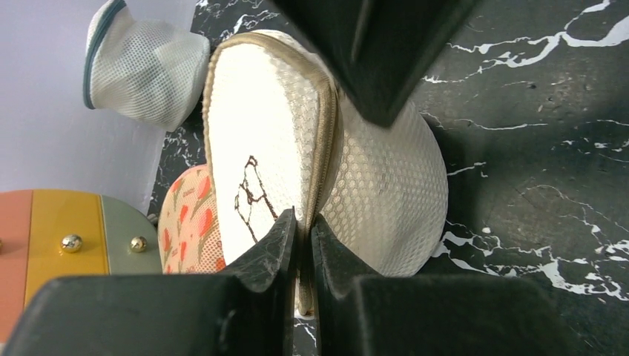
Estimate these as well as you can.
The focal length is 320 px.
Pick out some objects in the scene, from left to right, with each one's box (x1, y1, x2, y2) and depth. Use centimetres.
- multicolored drawer cabinet: [0, 190, 162, 350]; 38.8 cm
- orange patterned mesh bag: [158, 165, 225, 274]; 35.0 cm

